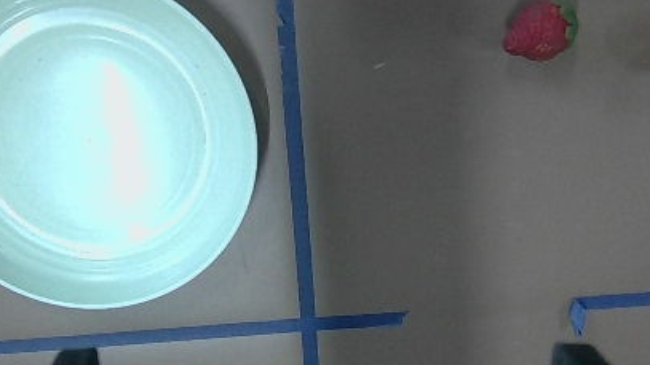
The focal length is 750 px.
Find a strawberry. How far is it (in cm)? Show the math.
Location: (542, 31)
Opposite edges: (514, 23), (574, 39)
Apparent size = √((574 − 514)² + (39 − 23)²) = 62 px
Actual size ≈ 3.3 cm
Distance = focal length × actual size / apparent size = 750 × 3.3 / 62 = 39.9 cm
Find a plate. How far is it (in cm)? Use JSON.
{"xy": [82, 137], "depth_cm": 43.5}
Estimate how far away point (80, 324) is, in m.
0.481
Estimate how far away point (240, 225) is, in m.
0.457
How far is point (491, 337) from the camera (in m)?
0.482
